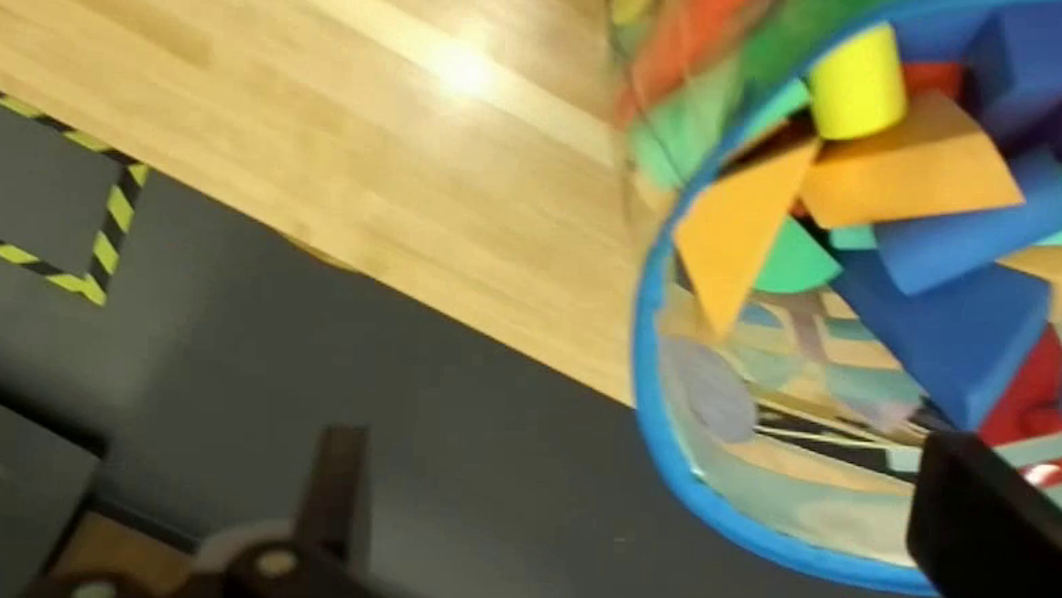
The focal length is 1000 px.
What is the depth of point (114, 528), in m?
2.552
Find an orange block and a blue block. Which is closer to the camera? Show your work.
Orange block: at (924, 169), depth ≈ 42.6 cm
Blue block: at (959, 332), depth ≈ 47.5 cm
Depths: 42.6 < 47.5
Answer: orange block
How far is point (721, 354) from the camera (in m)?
0.494
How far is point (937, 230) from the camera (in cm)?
44.2
